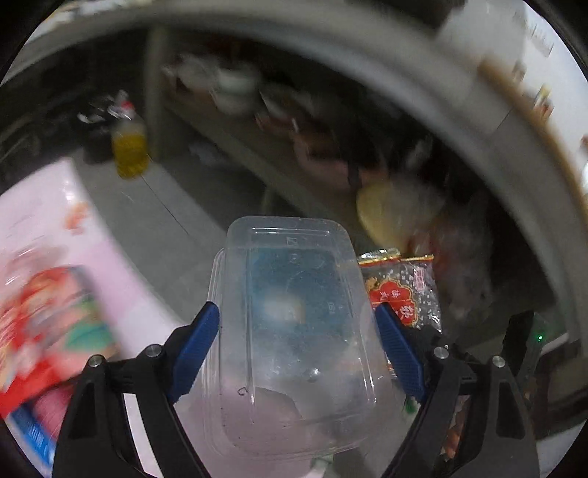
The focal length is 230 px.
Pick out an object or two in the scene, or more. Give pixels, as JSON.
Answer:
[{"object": "pink printed cloth", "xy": [55, 265]}, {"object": "clear plastic food container", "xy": [290, 316]}]

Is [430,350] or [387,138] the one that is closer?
[430,350]

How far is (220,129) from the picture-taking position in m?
0.566

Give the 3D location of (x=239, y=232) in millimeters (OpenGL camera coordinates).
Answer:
(-48, 12, -194)

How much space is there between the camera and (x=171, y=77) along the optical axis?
563mm

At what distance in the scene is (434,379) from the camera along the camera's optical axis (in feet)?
0.200

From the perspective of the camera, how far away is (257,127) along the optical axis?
1.995 feet

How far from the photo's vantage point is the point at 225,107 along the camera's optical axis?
0.584 meters

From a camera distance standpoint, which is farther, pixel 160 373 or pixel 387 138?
pixel 387 138

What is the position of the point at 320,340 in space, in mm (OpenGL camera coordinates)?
(18, -66, -147)

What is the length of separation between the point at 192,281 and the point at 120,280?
507 millimetres

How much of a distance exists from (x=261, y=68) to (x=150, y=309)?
0.721m

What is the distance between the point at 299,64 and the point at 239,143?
1.601 ft

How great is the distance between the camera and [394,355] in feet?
0.281

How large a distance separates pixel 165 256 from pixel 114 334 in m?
0.580

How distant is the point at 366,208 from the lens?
1.694ft

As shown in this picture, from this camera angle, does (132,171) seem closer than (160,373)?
No

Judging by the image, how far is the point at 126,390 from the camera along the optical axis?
2.18 inches
